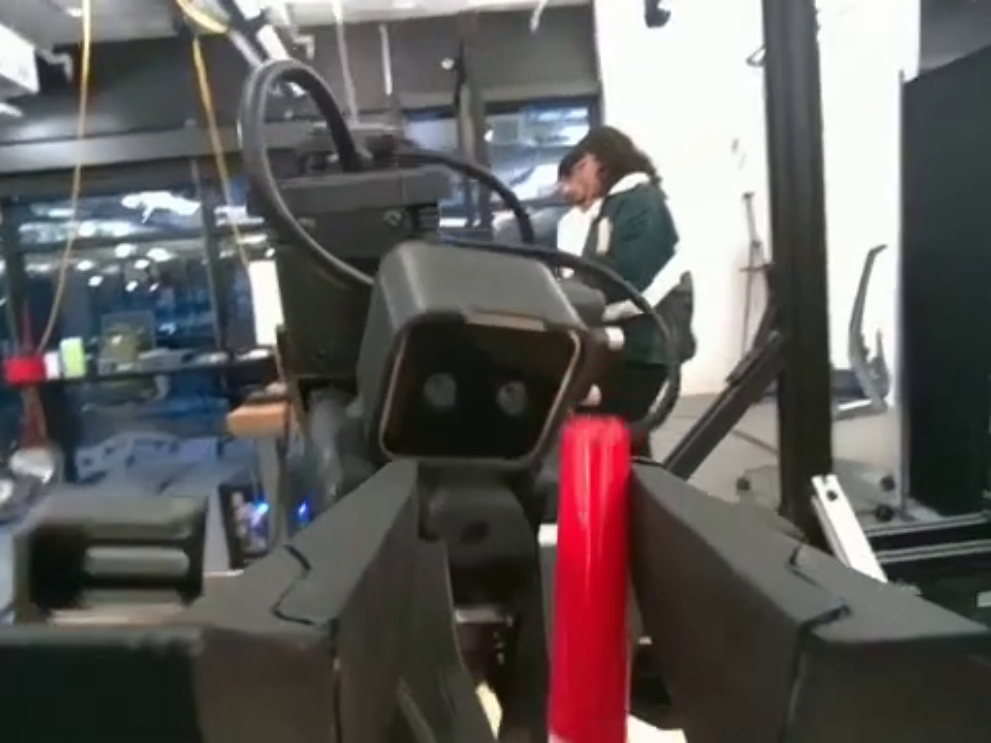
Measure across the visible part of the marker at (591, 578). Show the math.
True size ≈ 1.1 cm
Edge pixels: (554, 577), (630, 580)
Size in the image = √((630 − 554)² + (580 − 577)²) = 76 px
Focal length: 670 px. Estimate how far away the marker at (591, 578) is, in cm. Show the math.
Depth = focal length × true size ÷ size in the image = 670 × 1.1 ÷ 76 = 9.7 cm
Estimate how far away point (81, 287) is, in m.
4.270
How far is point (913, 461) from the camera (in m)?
2.684
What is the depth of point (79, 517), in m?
0.126
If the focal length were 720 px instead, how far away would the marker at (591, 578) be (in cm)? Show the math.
Depth = focal length × true size ÷ size in the image = 720 × 1.1 ÷ 76 = 10.4 cm
